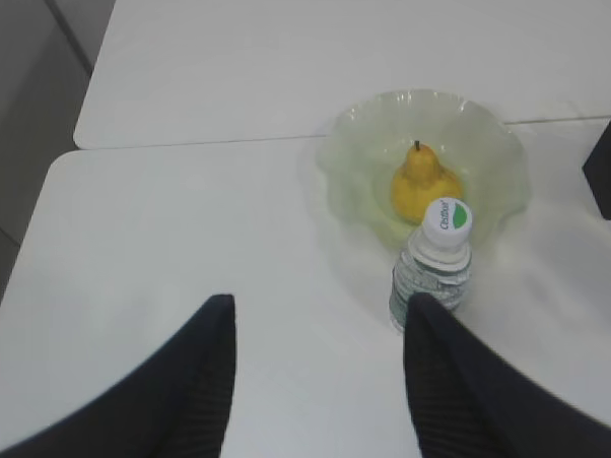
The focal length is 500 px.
Teleop here — fingers closer to the pear at pixel <423, 184> or the bottle at pixel <433, 265>?
the bottle

